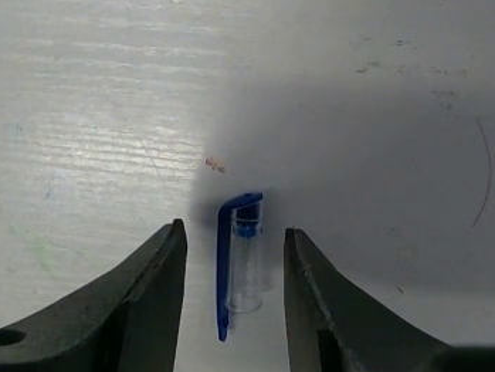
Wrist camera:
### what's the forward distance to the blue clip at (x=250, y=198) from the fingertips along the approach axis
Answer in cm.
1.3 cm

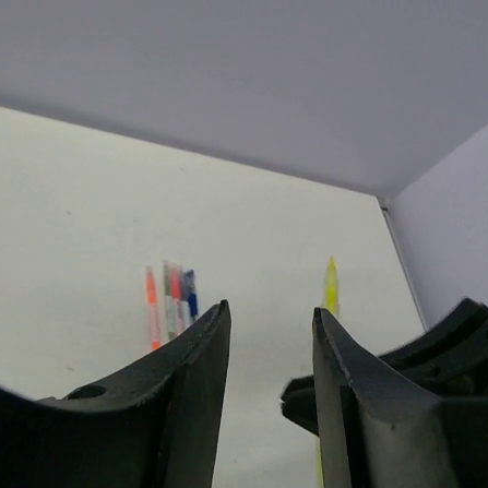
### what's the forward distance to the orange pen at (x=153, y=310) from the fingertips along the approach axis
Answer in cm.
20.8 cm

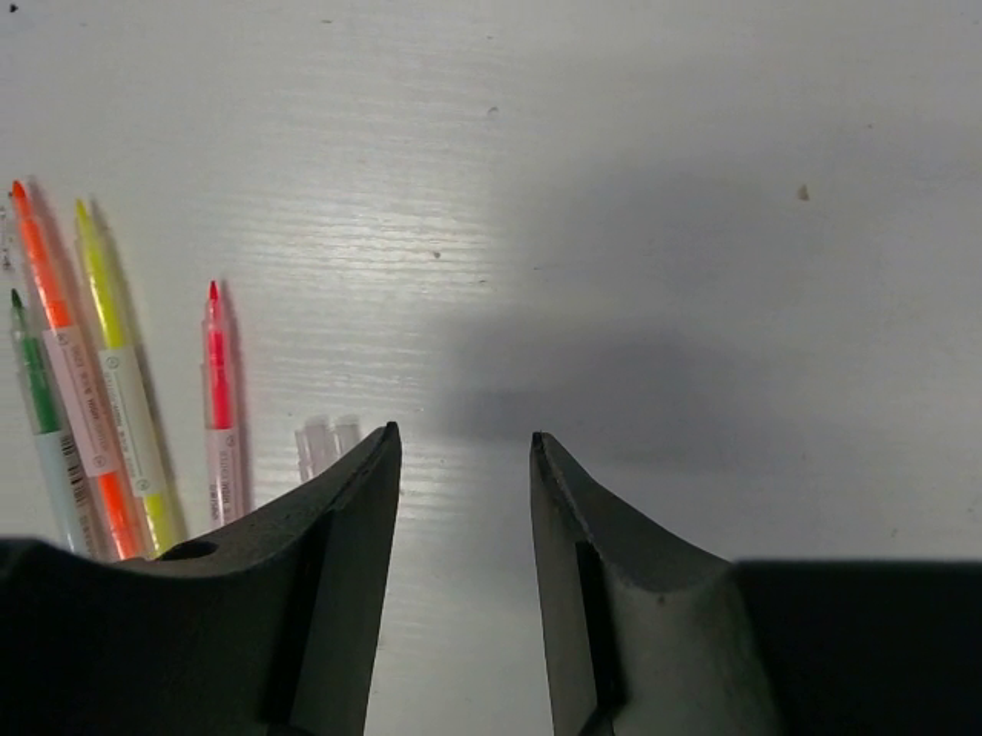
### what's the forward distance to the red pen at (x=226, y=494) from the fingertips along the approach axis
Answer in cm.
1.0 cm

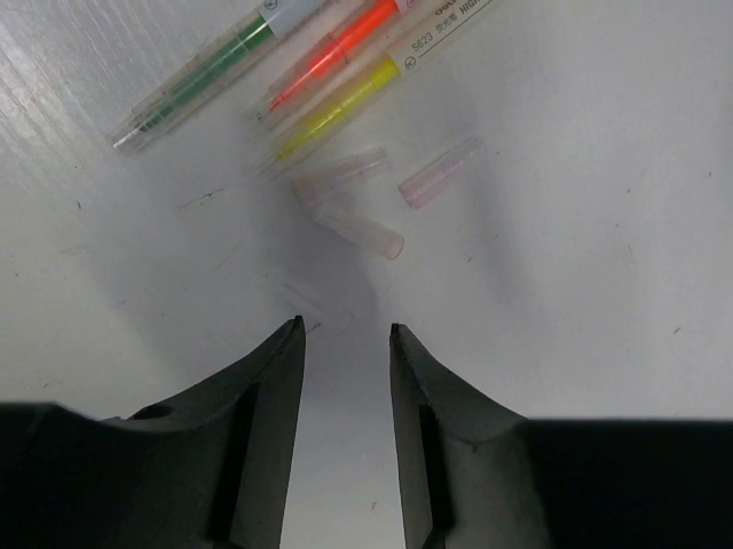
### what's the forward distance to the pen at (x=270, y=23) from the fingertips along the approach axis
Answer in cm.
5.1 cm

